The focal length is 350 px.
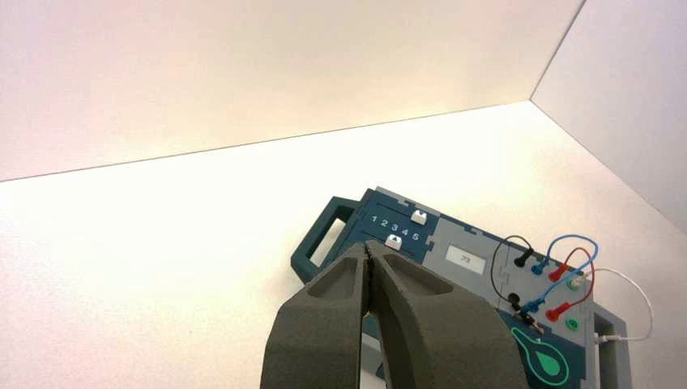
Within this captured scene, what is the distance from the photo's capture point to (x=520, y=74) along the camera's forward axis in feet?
2.622

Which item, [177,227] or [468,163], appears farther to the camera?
[468,163]

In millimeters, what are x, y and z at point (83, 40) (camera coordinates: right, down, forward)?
(-336, -202, 452)

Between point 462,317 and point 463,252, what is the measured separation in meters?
0.409

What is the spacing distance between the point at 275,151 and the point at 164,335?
0.359 meters

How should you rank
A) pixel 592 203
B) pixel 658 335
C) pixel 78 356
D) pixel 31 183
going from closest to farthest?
1. pixel 78 356
2. pixel 658 335
3. pixel 31 183
4. pixel 592 203

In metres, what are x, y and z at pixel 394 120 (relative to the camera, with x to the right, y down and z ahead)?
(0.113, -0.165, 0.765)

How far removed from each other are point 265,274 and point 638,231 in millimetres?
655

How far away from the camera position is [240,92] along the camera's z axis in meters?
0.585

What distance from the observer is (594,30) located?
0.709m

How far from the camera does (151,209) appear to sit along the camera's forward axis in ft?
1.782

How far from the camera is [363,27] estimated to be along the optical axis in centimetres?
58.1

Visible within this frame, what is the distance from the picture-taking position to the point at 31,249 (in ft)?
1.569

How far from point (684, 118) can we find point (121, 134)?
3.124ft

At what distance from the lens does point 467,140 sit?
746mm

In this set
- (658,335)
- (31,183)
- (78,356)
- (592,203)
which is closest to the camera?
(78,356)

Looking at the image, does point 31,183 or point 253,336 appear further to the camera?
point 31,183

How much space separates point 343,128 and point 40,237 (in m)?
0.528

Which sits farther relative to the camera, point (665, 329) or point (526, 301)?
point (665, 329)

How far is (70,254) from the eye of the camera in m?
0.479

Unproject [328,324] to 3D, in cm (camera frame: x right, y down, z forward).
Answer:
(-0.3, 2.8, 7.6)

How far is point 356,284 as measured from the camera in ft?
0.319

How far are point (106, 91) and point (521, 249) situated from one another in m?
0.627
